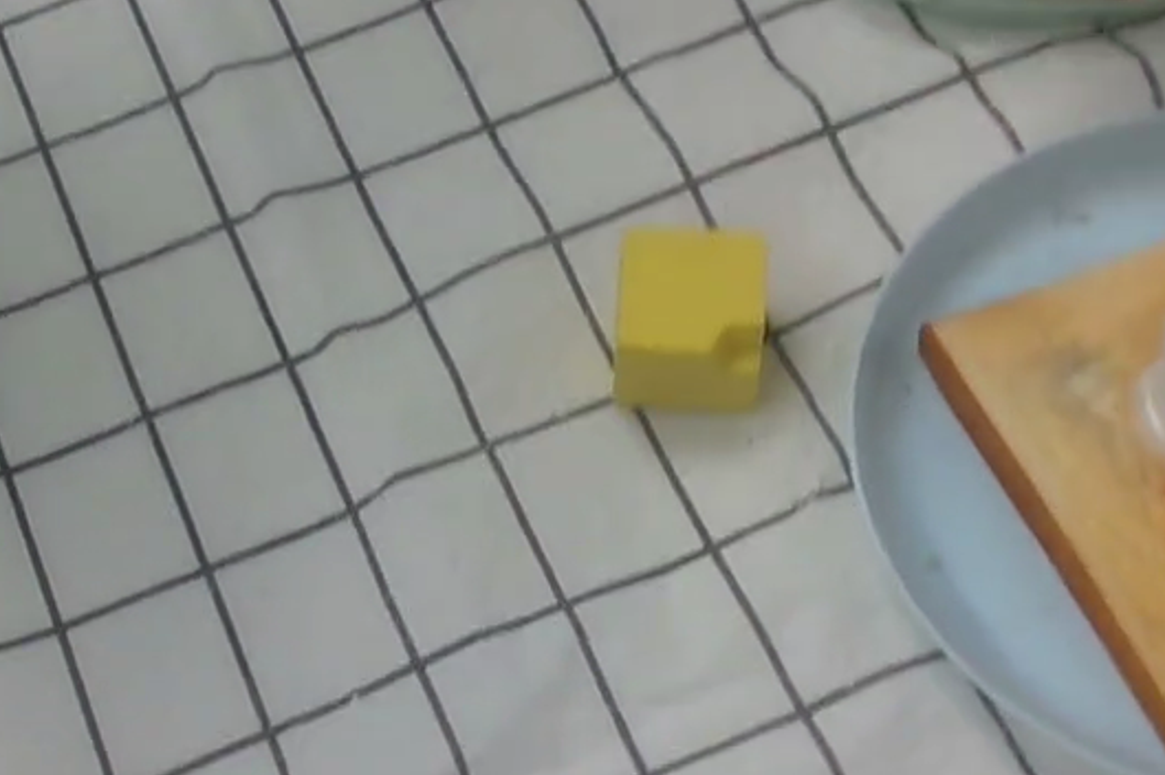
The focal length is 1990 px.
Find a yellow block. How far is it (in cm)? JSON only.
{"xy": [688, 271], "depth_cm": 49.5}
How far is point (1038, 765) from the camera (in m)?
0.462
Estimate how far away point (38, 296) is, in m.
0.562
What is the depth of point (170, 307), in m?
0.553
